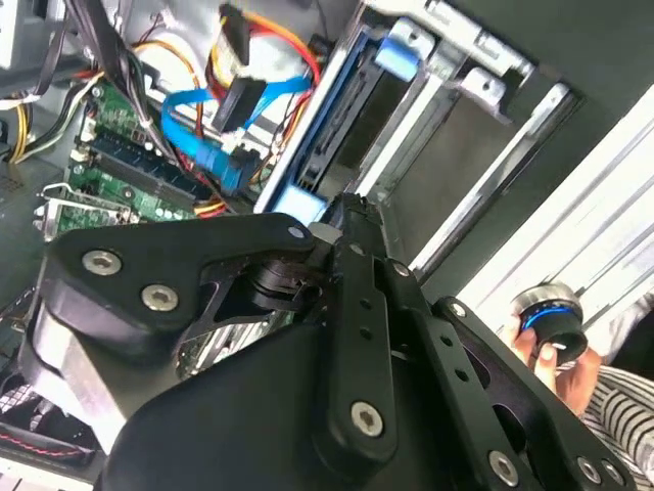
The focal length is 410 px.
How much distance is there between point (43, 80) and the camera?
0.232 meters

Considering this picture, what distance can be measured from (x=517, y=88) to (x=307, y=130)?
0.088 m

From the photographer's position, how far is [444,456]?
0.071 m

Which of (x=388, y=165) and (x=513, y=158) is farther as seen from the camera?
(x=388, y=165)

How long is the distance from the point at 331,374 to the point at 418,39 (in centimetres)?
13.5

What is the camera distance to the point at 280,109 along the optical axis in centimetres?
31.9

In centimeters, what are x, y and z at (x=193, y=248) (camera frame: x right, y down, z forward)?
(-2.8, 0.1, 8.6)

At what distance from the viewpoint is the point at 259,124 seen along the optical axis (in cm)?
32.7

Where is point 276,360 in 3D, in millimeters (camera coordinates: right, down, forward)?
(-9, 21, 75)

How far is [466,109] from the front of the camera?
0.272 meters

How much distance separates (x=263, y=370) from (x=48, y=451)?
32.9cm

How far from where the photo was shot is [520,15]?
135 millimetres

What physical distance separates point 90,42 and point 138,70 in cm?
3.9

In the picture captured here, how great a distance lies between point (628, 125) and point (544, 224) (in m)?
0.102

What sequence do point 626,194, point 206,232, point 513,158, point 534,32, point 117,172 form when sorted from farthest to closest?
point 626,194 → point 117,172 → point 513,158 → point 534,32 → point 206,232

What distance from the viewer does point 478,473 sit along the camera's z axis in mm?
63

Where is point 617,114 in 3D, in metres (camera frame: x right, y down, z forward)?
(0.109, -0.048, 0.150)

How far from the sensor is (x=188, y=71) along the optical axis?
29.2 centimetres

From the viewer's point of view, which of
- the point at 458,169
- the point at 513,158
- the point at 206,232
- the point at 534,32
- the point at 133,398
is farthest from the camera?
the point at 458,169

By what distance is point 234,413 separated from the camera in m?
0.062

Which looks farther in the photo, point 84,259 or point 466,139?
point 466,139

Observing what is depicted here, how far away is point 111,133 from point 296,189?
0.213 metres
